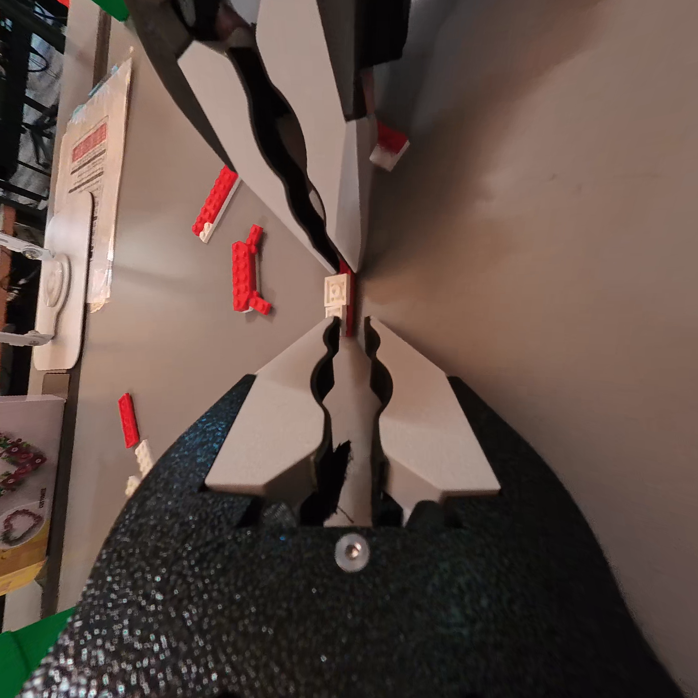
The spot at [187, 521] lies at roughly 0.057 meters from the camera.
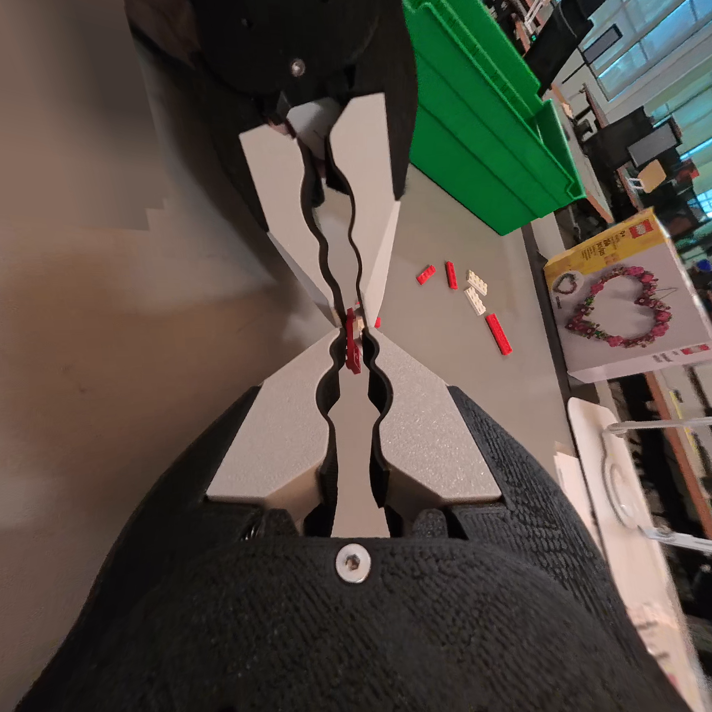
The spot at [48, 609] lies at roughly 0.102 meters from the camera.
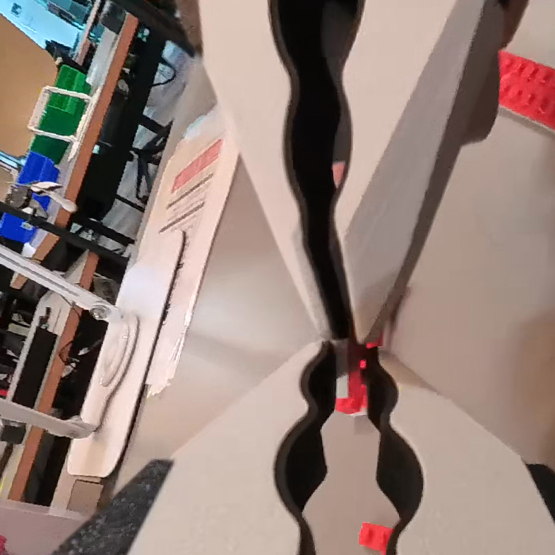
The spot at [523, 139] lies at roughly 0.211 meters from the camera.
